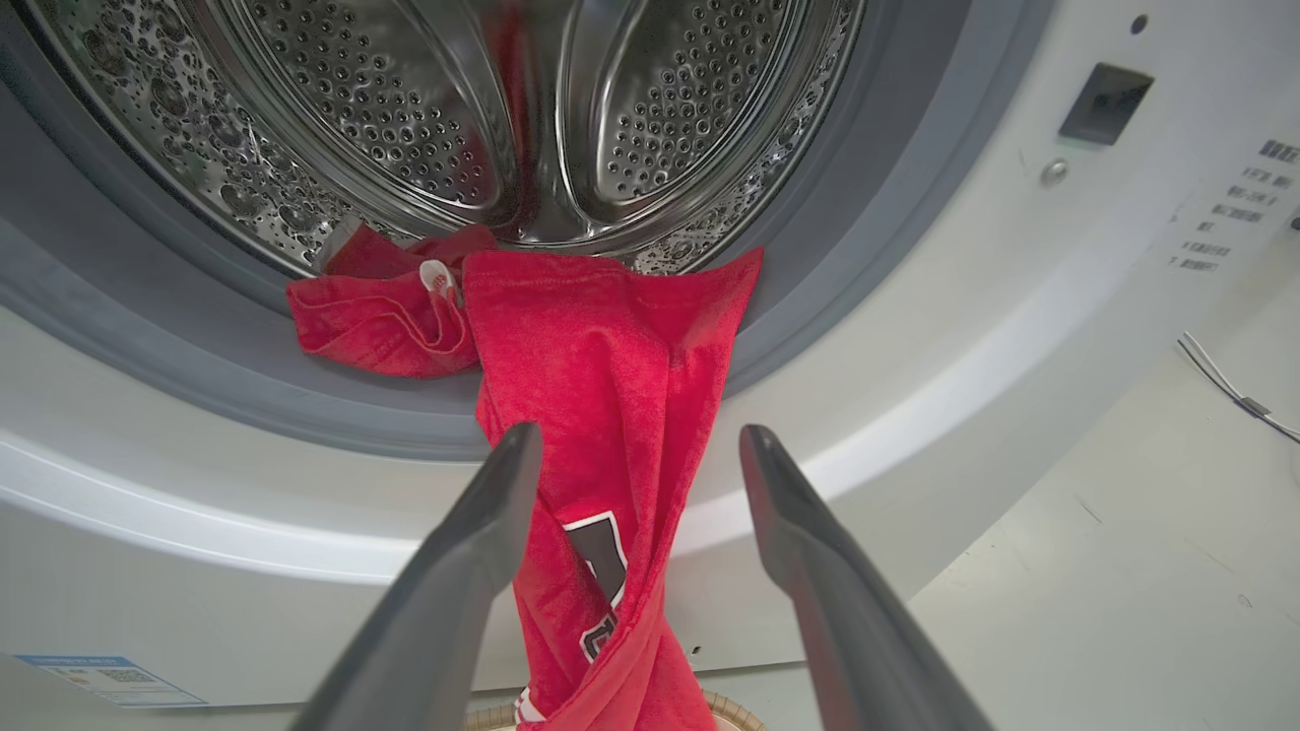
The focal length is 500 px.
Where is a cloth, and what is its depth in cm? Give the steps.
Position in the image: (377, 311)
Endpoints: (288, 302), (460, 302)
Span in pixels = 460 - 288 = 172 px
Real span ≈ 6.7 cm
Depth = focal length × real span / span in pixels = 500 × 6.7 / 172 = 19.5 cm
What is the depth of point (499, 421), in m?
0.184
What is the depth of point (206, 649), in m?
0.270
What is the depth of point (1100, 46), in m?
0.123
